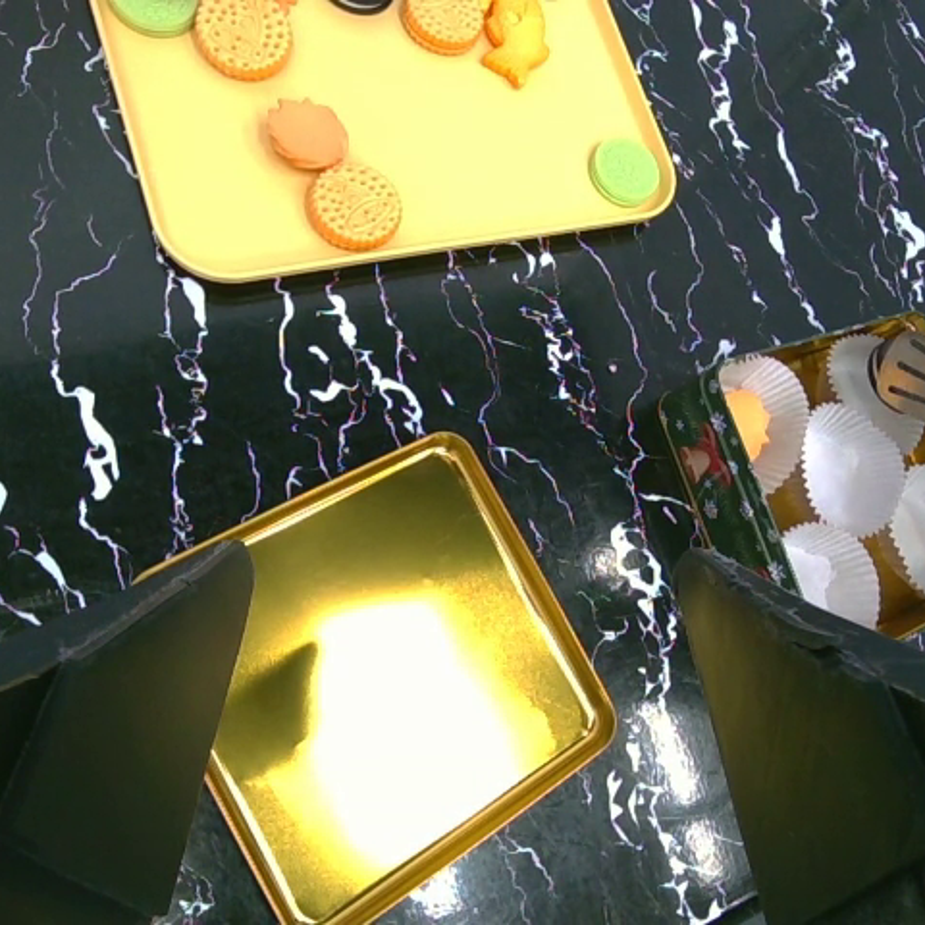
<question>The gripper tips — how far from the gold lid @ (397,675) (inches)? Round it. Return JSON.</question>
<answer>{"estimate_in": 9}</answer>
